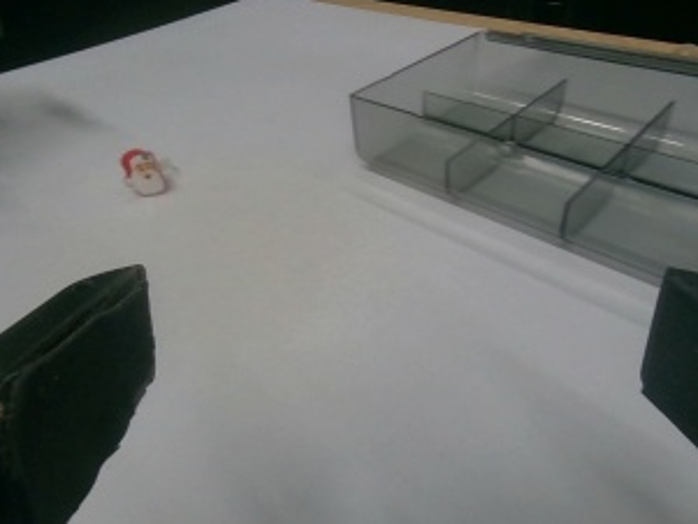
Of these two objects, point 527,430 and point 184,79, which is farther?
point 184,79

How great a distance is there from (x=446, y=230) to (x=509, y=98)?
141mm

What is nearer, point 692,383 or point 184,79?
point 692,383

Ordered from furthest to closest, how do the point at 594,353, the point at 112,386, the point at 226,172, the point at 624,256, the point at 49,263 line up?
1. the point at 226,172
2. the point at 49,263
3. the point at 624,256
4. the point at 594,353
5. the point at 112,386

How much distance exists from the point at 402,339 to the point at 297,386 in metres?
0.043

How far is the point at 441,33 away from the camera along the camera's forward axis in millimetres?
463

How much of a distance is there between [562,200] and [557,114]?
0.126m

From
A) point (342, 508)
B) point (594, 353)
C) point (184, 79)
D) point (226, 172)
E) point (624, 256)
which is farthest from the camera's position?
point (184, 79)

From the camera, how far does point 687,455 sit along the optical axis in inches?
5.91

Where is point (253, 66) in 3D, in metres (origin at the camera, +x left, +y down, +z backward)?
(0.084, -0.172, -0.440)

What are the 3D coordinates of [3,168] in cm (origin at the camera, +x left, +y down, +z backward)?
(22.9, -6.2, -32.9)

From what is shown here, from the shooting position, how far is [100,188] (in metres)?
0.298

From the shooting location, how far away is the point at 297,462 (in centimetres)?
15.9

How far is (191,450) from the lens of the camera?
6.48 inches

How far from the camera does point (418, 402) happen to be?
172 millimetres

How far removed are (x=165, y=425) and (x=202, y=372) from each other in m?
0.023

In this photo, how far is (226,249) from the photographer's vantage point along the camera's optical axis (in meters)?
0.245

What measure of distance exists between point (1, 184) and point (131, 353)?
31.2 cm

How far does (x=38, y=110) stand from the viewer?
1.319 feet

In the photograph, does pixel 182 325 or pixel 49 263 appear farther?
pixel 49 263

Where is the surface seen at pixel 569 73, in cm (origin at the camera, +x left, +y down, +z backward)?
(-13.0, -11.2, -29.6)

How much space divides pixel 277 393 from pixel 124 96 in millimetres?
336

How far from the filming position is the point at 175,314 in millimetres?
214
